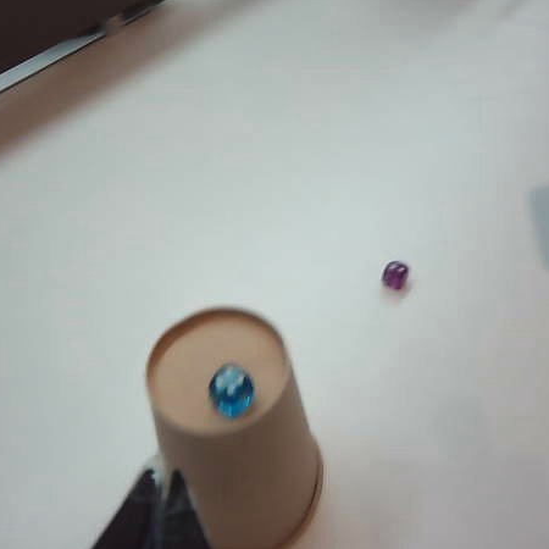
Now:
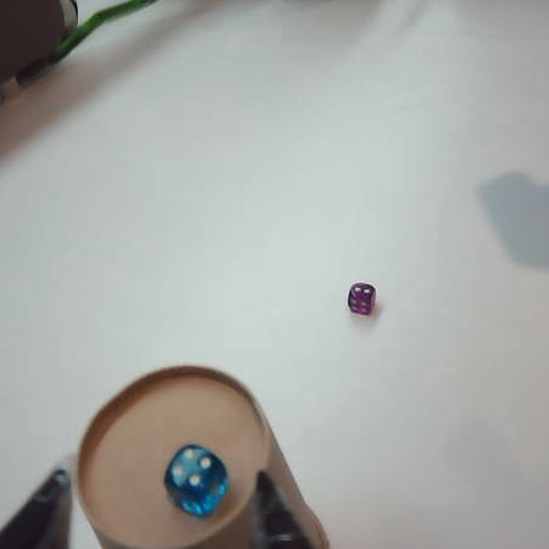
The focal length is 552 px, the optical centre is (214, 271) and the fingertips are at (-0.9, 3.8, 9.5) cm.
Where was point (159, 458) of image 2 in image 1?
[207, 369]
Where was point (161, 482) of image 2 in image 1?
[207, 386]
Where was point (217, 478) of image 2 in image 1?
[246, 392]
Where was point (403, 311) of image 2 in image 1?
[431, 293]
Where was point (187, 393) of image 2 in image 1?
[234, 327]
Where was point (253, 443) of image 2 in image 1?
[276, 372]
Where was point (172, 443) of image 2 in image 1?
[218, 361]
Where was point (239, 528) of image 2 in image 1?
[256, 432]
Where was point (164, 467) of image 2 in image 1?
[210, 376]
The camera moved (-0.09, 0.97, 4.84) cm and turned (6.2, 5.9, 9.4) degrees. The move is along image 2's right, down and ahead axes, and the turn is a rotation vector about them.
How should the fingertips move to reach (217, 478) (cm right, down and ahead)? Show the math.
Same point in image 1: (246, 392)
Lens distortion: small
With the camera's turn undone = (246, 392) rotated by (-6.2, -5.9, -9.4) degrees = (214, 453)
Shift in y = 453 - 478 = -25 px
Pixels from centre = 453 - 271 = 182 px
Depth = (focal length · move down - pixels from centre · move ahead) / shift = (552 · 0.97 - 182 · 4.84) / (-25) = (535.44 - 880.88) / (-25) = -345.44 / (-25) = 13.8 cm
Right of the camera = (x - centre x) · depth / focal length = (217 - 214) · 13.8 / 552 = 0.1 cm
Down from the camera = (y - centre y) · depth / focal length = (478 - 271) · 13.8 / 552 = 5.2 cm
From the fingertips = (right, down, depth) - fingertips = (0.1, 5.2, 13.8) - (-0.9, 3.8, 9.5) = (1.0, 1.4, 4.3) cm
Between the fingers? no
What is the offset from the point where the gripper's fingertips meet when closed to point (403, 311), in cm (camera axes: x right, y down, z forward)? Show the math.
Same point in image 1: (431, 293)
Lens distortion: small
With the camera's turn undone = (431, 293) rotated by (-6.2, -5.9, -9.4) degrees = (375, 321)
Shift in x = 375 - 403 = -28 px
Pixels from centre = 375 - 214 = 161 px
Depth = (focal length · move right - pixels from centre · move ahead) / shift = (552 · (-0.09) - 161 · 4.84) / (-28) = (-49.68 - 779.24) / (-28) = -828.92 / (-28) = 29.6 cm
Right of the camera = (x - centre x) · depth / focal length = (403 - 214) · 29.6 / 552 = 10.1 cm
Down from the camera = (y - centre y) · depth / focal length = (311 - 271) · 29.6 / 552 = 2.1 cm
From the fingertips = (right, down, depth) - fingertips = (10.1, 2.1, 29.6) - (-0.9, 3.8, 9.5) = (11.0, -1.7, 20.1) cm
Between the fingers? no
